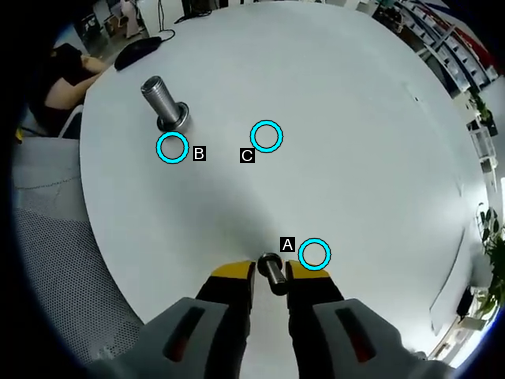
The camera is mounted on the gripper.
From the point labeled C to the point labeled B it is 10 centimetres.
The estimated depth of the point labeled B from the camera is 15 centimetres.
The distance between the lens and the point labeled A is 15 centimetres.
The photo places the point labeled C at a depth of 16 centimetres.
